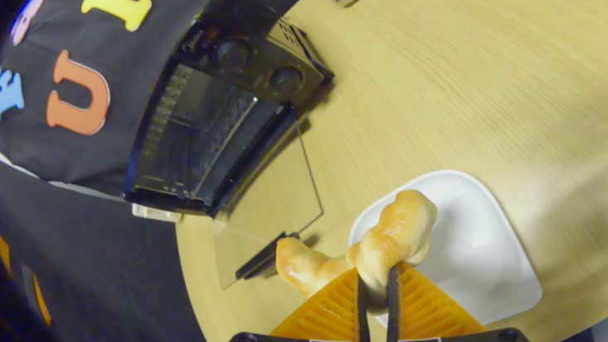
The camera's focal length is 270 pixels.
| pixel (472,300) distance from lens | 139mm |
| white plate position in the image | (480,258) |
| Distance (pixel (302,6), pixel (492,306)) | 650mm |
